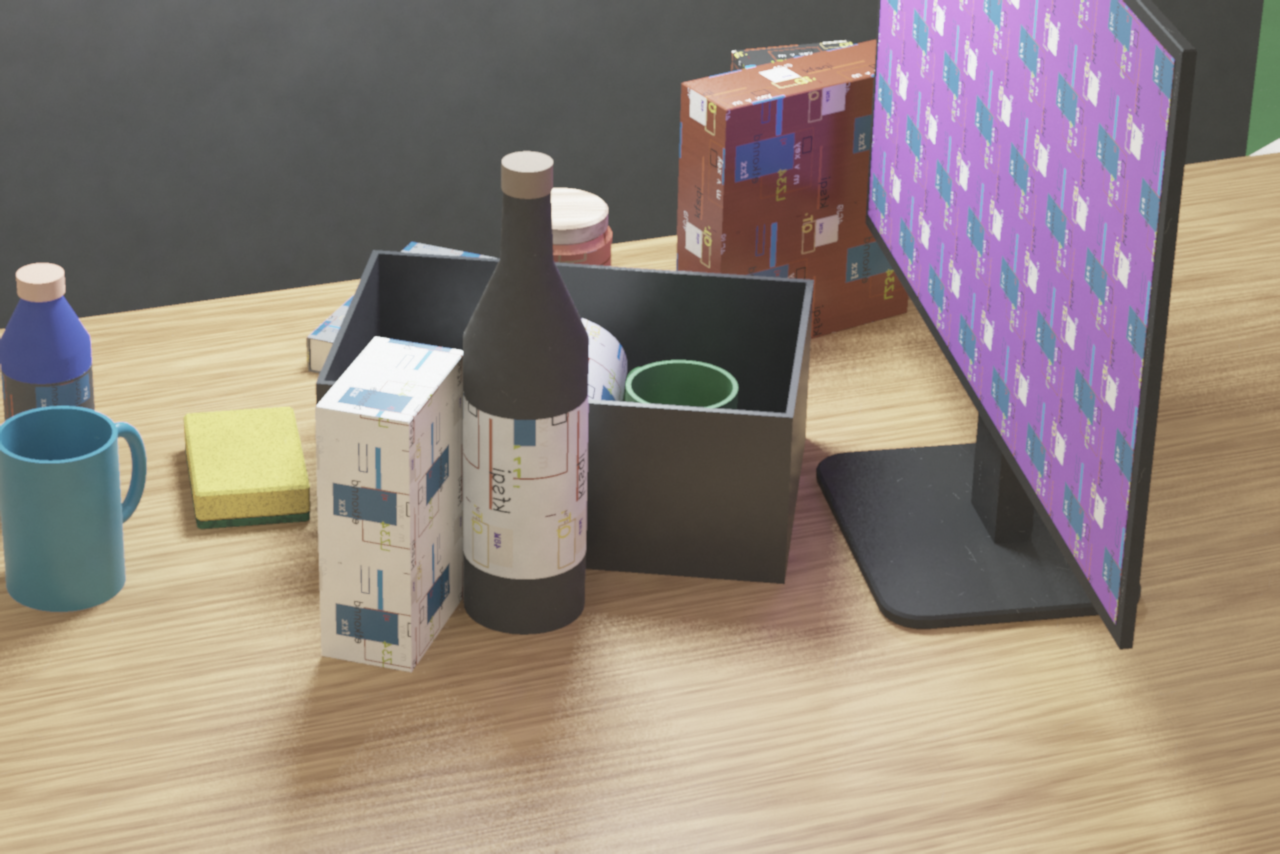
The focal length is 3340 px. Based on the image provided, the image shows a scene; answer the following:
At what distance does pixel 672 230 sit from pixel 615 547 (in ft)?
2.781

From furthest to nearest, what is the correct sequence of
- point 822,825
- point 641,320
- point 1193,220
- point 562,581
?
1. point 1193,220
2. point 641,320
3. point 562,581
4. point 822,825

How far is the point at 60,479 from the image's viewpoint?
202.8 centimetres

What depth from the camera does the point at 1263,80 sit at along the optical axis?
503.9cm

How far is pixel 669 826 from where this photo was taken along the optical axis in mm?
1882

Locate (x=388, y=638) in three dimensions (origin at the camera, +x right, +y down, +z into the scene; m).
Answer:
(-0.152, 0.128, 2.011)

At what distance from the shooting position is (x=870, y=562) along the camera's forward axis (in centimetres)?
212.8

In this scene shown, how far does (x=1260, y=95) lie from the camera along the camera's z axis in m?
4.986

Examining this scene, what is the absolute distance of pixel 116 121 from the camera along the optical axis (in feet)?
8.845

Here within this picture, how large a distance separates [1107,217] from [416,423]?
1.374 ft

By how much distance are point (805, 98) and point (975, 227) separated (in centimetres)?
26.4

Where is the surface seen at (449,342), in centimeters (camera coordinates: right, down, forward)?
(-13.1, -5.8, 228.8)

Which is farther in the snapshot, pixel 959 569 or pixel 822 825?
pixel 959 569

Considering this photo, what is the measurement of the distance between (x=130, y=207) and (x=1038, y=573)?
95.0cm

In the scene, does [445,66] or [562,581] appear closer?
[562,581]

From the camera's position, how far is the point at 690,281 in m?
2.246

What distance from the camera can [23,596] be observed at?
207.4 cm
